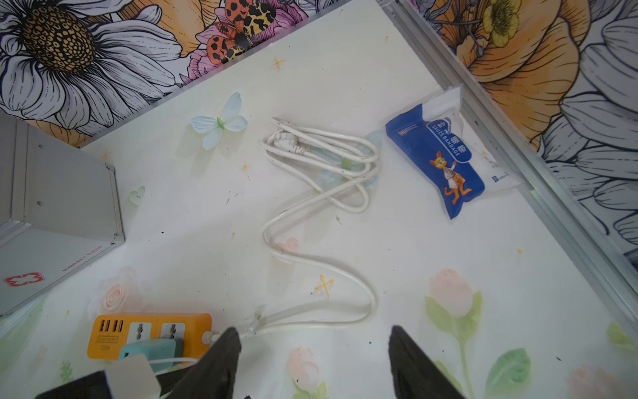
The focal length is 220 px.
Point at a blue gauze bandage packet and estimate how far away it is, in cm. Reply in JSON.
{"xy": [424, 130], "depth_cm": 28.3}
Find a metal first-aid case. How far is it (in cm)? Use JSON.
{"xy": [60, 220], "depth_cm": 29.5}
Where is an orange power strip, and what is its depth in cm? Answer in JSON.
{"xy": [118, 330], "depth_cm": 29.5}
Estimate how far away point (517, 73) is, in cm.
30.2
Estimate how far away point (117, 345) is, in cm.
28.8
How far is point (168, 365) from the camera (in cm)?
25.2
